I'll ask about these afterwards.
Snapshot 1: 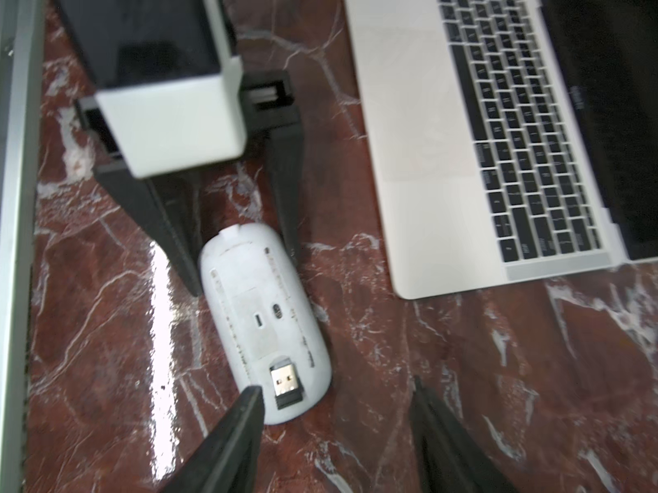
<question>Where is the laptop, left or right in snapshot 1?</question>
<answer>right</answer>
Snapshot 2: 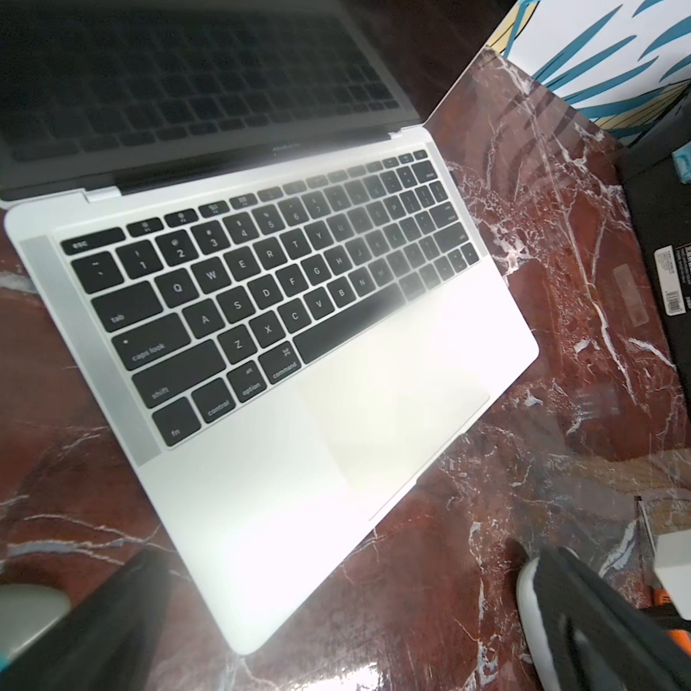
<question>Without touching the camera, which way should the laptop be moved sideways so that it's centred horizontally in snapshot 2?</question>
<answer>right</answer>
